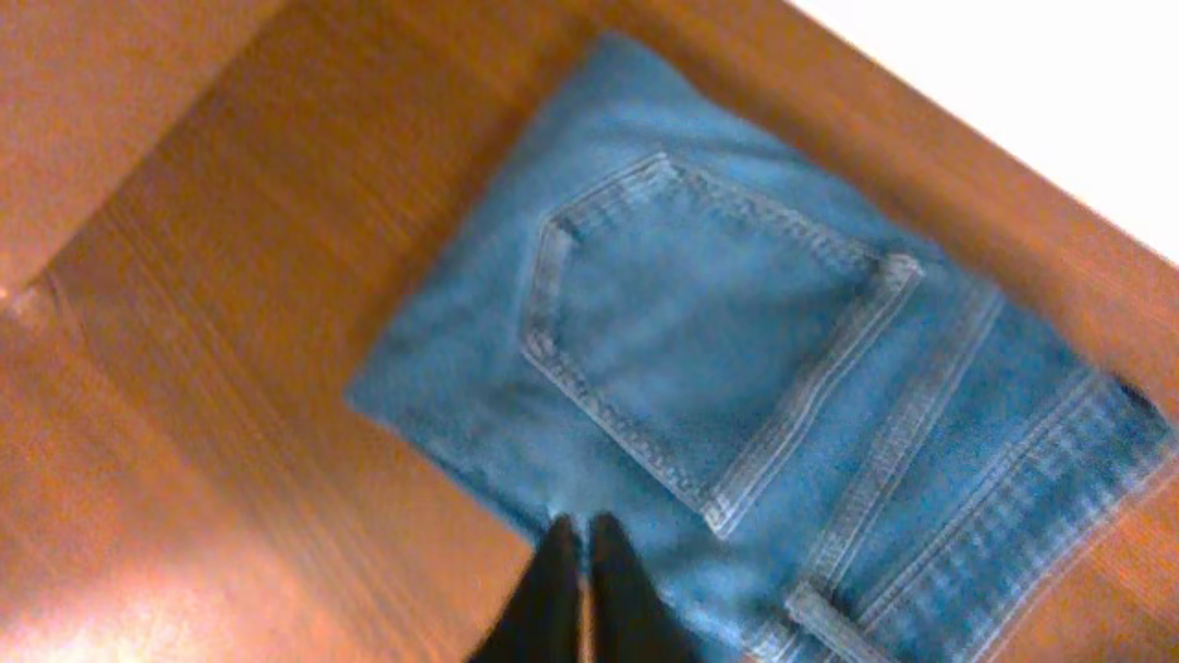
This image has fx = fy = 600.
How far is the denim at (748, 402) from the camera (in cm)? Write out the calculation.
True span ≈ 30.0 cm
Endpoints: (470, 210), (1027, 595)
Apparent span = sqrt((1027 - 470)^2 + (595 - 210)^2) = 677 px
Distance = focal length * true span / apparent span = 600 * 30.0 / 677 = 26.6 cm
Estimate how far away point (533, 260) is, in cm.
29.7
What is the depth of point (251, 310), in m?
0.345
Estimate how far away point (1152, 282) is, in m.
0.304
